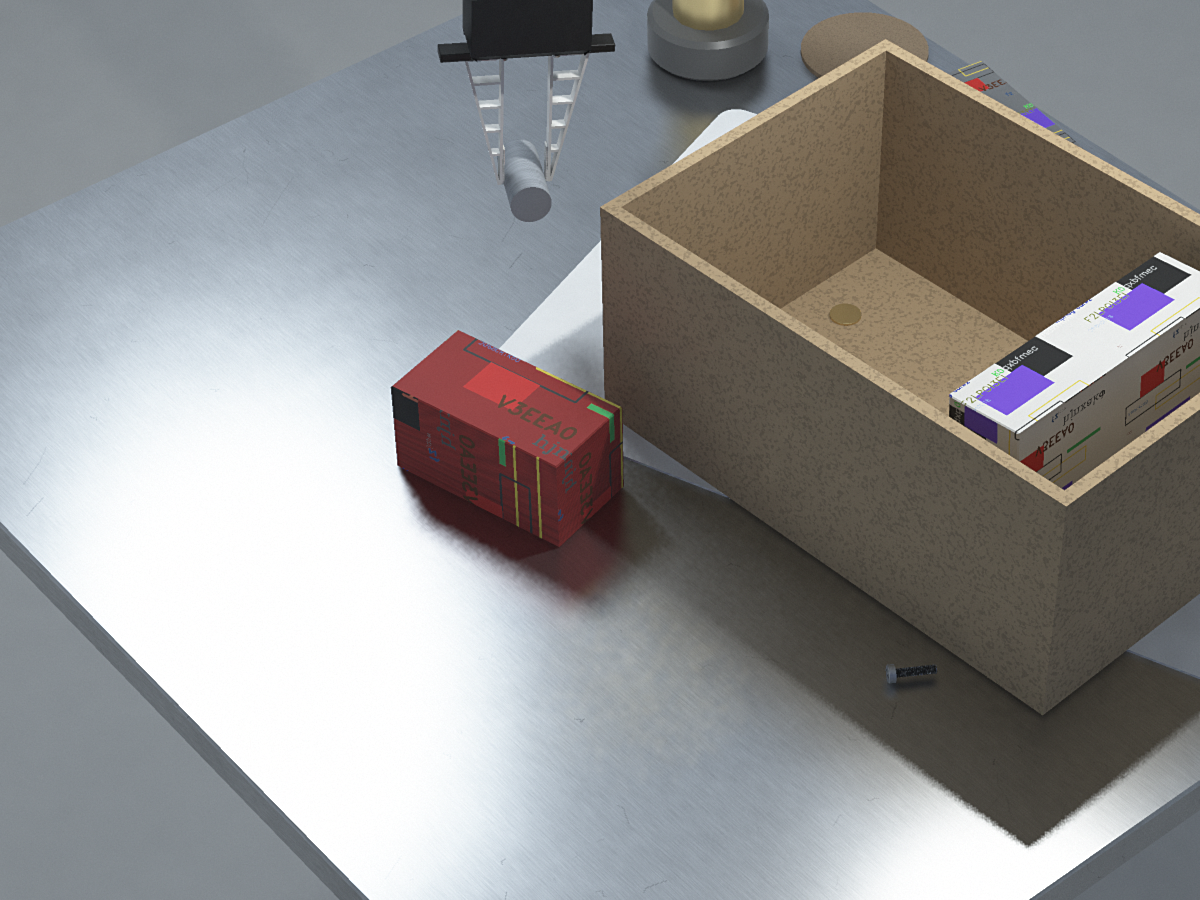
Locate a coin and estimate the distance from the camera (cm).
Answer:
(845, 314), 211.3 cm

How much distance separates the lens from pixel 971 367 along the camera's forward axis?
2.072 m

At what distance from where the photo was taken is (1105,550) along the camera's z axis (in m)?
1.791

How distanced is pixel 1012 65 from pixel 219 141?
1.434 m

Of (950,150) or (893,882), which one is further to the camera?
(950,150)

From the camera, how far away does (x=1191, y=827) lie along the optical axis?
8.719 feet

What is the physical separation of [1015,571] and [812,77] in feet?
2.116

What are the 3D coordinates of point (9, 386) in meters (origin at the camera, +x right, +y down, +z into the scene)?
(-0.396, -0.043, 2.083)

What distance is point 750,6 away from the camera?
233.9 cm

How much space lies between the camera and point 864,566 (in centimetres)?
190.8

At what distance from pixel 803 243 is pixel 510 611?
0.358 m

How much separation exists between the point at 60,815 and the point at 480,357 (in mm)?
886

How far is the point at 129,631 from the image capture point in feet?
6.267

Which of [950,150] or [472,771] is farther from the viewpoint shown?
[950,150]

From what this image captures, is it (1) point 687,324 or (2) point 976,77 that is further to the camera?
(2) point 976,77

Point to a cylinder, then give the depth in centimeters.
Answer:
[525,181], 202.5 centimeters

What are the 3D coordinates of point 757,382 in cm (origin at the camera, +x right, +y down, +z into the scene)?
(9.6, -4.1, 189.9)

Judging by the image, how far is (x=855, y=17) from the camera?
7.807ft

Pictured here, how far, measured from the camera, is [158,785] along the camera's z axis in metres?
2.715
